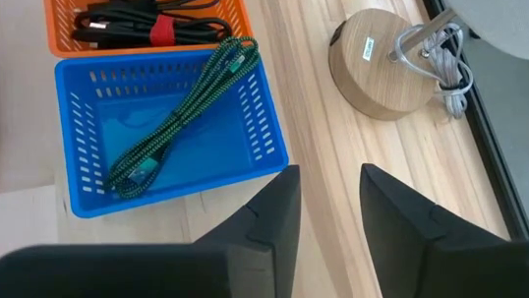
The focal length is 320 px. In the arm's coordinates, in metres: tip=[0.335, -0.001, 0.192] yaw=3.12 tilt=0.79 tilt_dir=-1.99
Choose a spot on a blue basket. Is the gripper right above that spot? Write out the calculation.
Blue basket: at (85, 100)
Going straight down, the gripper lands at: (233, 217)
Gap right in the image: about -0.129 m
Gap up in the image: about 0.082 m
Image right, in the arm's axes = (cos(yaw), sin(yaw)) = (cos(3.12), sin(3.12)) = (-1.000, 0.022)
Image up, in the arm's axes = (-sin(yaw), cos(yaw)) = (-0.022, -1.000)
Move = gap right * image right + gap up * image up = -0.129 * (-1.000, 0.022) + 0.082 * (-0.022, -1.000) = (0.127, -0.085) m
New position = tip + move = (0.335, -0.001) + (0.127, -0.085) = (0.462, -0.086) m
Length of the move = sqrt(0.127^2 + (-0.085)^2) = 0.153 m
Lined up (within 0.02 m)? 0.153 >= 0.02, so no
